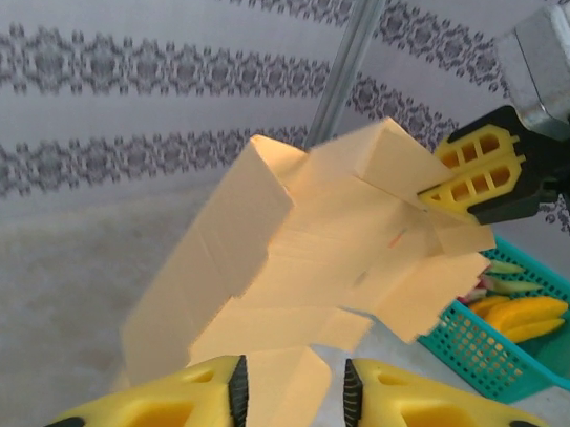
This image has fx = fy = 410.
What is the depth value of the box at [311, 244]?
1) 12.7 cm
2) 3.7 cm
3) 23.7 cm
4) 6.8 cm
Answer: 3)
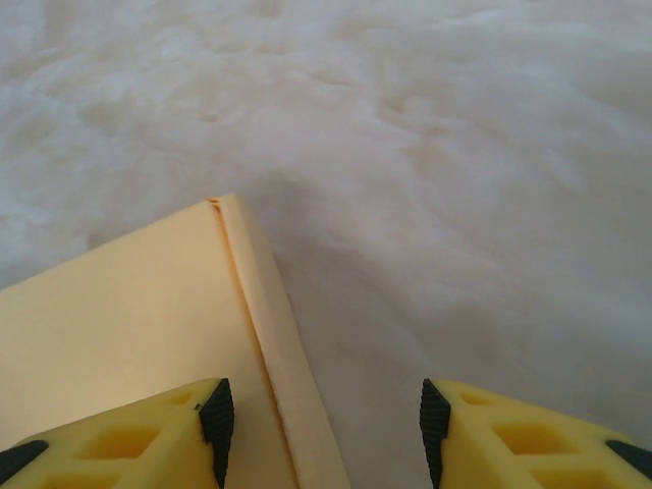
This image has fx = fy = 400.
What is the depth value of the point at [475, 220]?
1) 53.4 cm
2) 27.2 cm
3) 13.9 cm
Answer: 3)
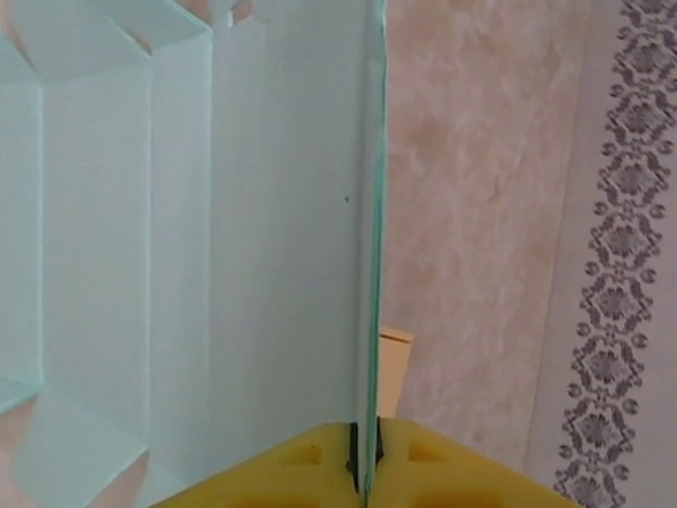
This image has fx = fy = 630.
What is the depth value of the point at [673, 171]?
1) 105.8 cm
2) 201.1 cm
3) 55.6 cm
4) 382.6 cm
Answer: 3)
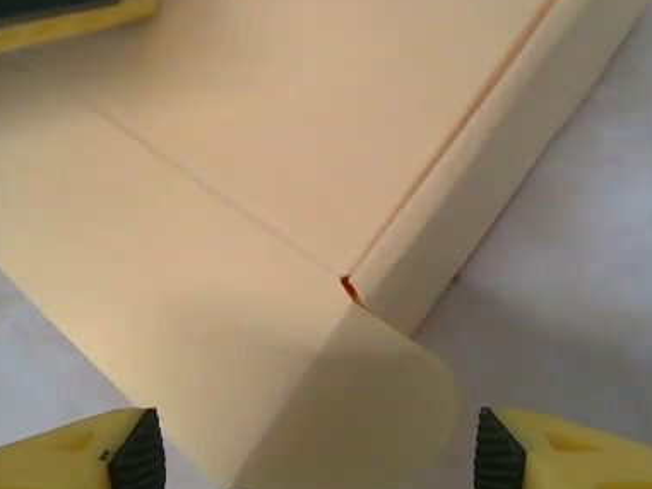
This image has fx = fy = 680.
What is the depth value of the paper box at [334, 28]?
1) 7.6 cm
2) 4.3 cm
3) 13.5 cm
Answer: 3)
